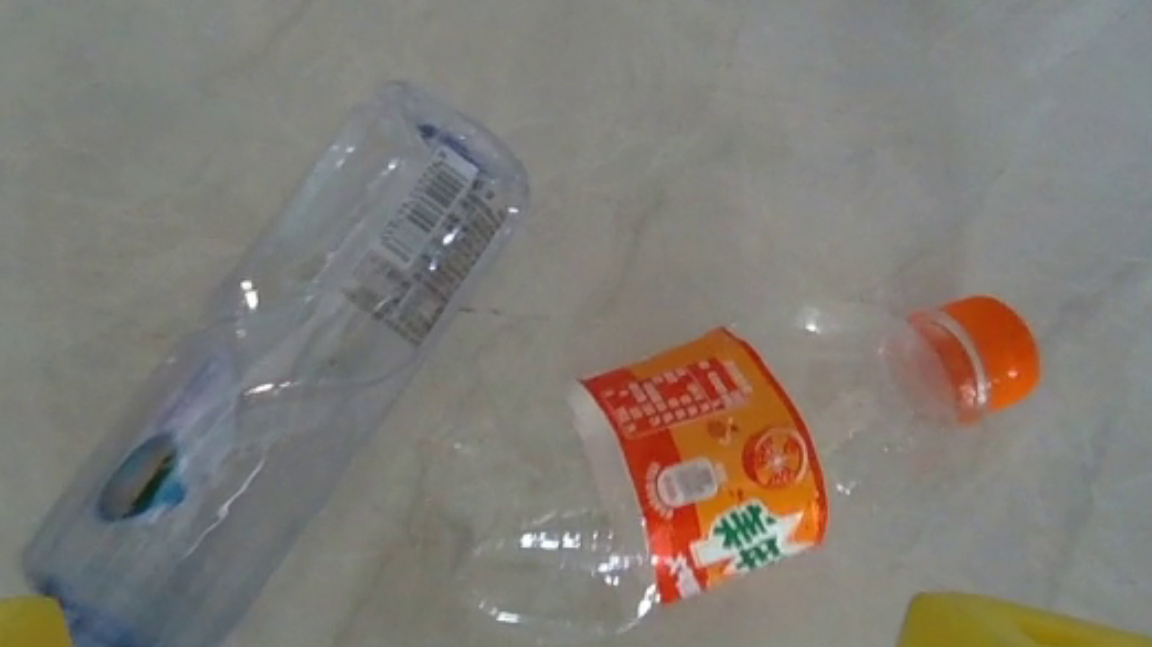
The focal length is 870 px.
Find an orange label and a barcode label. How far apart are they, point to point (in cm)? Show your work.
Orange label: at (709, 478), depth ≈ 19.0 cm
Barcode label: at (424, 241), depth ≈ 20.9 cm
Offset across the image ≈ 8.3 cm
Depth offset = 20.9 − 19.0 = 1.9 cm
Straight-line distance = √(offset across the image² + depth offset²) = √(8.3² + 1.9²) = 8.5 cm
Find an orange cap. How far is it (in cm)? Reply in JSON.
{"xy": [985, 352], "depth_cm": 21.3}
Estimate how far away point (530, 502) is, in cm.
19.4
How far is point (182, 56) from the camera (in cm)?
27.9
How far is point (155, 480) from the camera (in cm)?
21.0
